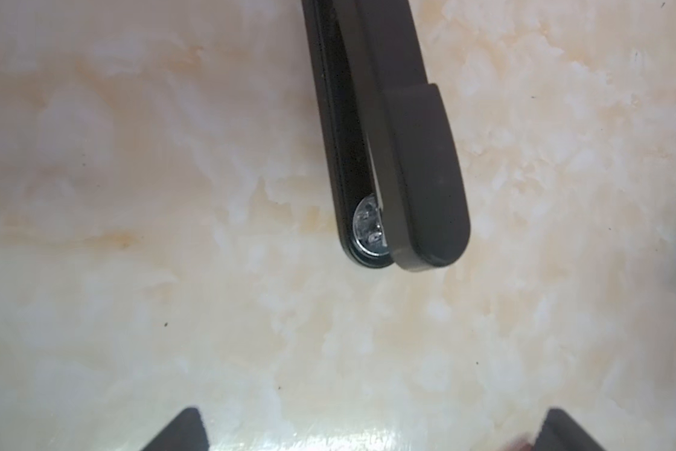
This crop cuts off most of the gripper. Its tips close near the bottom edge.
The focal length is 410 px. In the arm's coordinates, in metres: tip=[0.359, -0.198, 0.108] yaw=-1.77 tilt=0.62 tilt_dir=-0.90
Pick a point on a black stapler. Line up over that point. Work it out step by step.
Black stapler: pixel (381, 90)
Where the gripper would land: (273, 317)
Gap right in the picture ≈ 0.029 m
Gap up in the picture ≈ 0.089 m
Picture right, in the arm's axes = (cos(yaw), sin(yaw)) = (cos(-1.77), sin(-1.77)) = (-0.198, -0.980)
Picture up, in the arm's axes = (-sin(yaw), cos(yaw)) = (0.980, -0.198)
Move = gap right × picture right + gap up × picture up = 0.029 × (-0.198, -0.980) + 0.089 × (0.980, -0.198) = (0.081, -0.046) m
Goal = tip + move = (0.359, -0.198) + (0.081, -0.046) = (0.440, -0.244) m
Distance to move = √(0.081² + (-0.046)²) = 0.093 m
Lined up before the move (within 0.02 m)? 0.093 ≥ 0.02, so no
